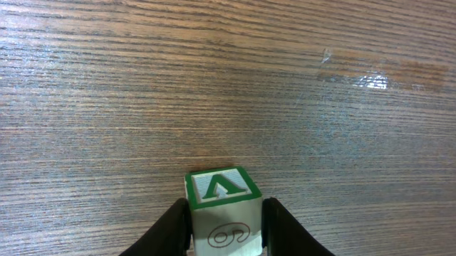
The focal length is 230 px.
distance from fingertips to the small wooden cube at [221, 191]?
0.8 cm
